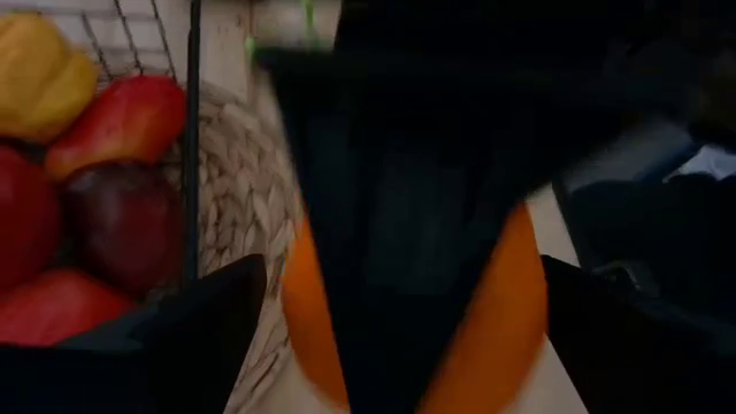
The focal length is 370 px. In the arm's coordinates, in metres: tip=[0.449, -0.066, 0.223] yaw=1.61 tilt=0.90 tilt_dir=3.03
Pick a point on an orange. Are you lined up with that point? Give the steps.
Orange: at (506, 334)
Going straight down, the gripper lands at: (404, 275)
Error right in the picture ≈ 0.010 m
Error up in the picture ≈ -0.023 m
Picture right, in the arm's axes = (cos(yaw), sin(yaw)) = (cos(1.61), sin(1.61)) = (-0.039, 0.999)
Picture up, in the arm's axes = (-sin(yaw), cos(yaw)) = (-0.999, -0.039)
Move = error right * picture right + error up * picture up = 0.010 * (-0.039, 0.999) + (-0.023) * (-0.999, -0.039) = (0.023, 0.011) m
Target = tip + move = (0.449, -0.066) + (0.023, 0.011) = (0.472, -0.055) m
Length of the move = sqrt(0.023^2 + 0.011^2) = 0.025 m
Lined up (within 0.02 m)? 0.025 >= 0.02, so no
